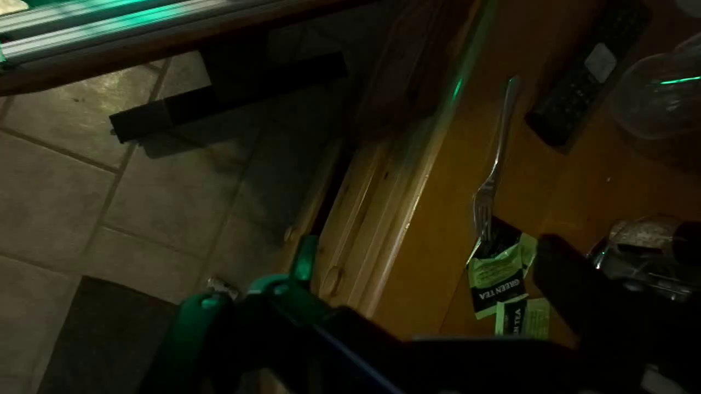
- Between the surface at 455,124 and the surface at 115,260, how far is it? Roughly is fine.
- 113cm
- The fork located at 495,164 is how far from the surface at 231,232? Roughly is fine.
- 99cm
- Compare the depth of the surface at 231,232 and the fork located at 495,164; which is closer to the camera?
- the fork located at 495,164
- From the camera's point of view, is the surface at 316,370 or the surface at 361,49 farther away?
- the surface at 361,49
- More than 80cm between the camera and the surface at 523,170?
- no
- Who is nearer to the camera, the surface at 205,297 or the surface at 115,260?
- the surface at 205,297
